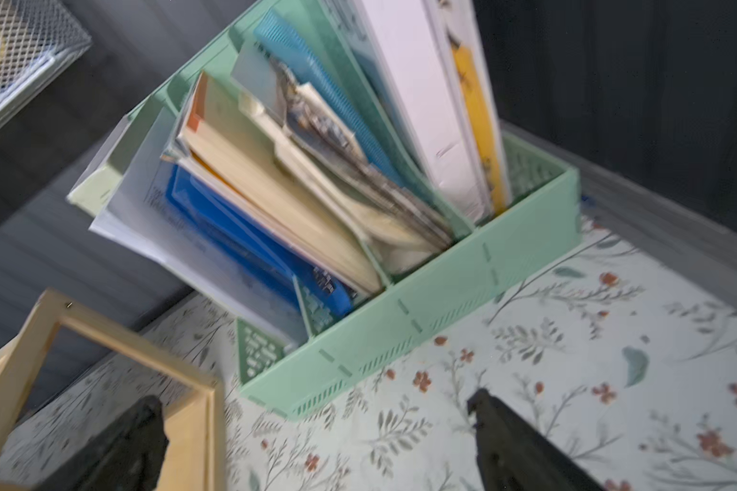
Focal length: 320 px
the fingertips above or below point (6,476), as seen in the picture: Above.
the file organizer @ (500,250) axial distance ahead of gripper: 187 millimetres.
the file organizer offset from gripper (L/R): Right 156 millimetres.
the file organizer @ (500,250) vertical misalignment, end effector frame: Down 55 millimetres.
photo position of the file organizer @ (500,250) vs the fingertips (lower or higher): Higher.
